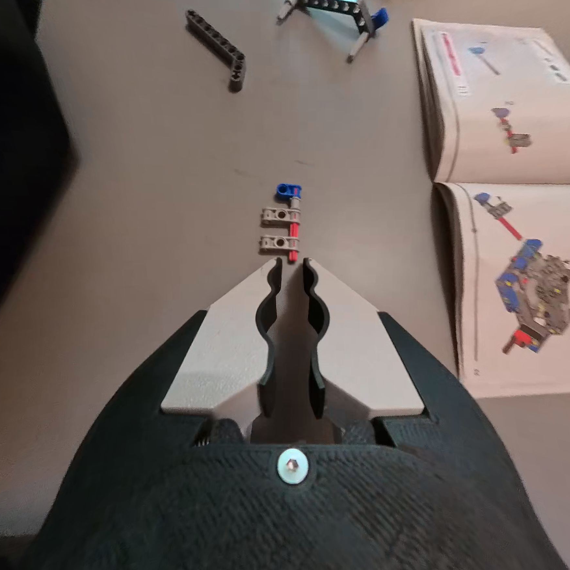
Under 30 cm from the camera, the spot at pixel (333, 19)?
Yes
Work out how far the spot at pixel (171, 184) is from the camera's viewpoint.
16.5 cm
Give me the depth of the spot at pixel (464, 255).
14.4 cm
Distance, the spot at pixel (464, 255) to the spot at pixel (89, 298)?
21.1 cm
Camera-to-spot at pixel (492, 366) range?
14.5 cm
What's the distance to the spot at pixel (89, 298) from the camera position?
15.0 cm
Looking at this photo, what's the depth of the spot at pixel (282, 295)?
15.3 cm
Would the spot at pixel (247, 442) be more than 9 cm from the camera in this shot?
Yes
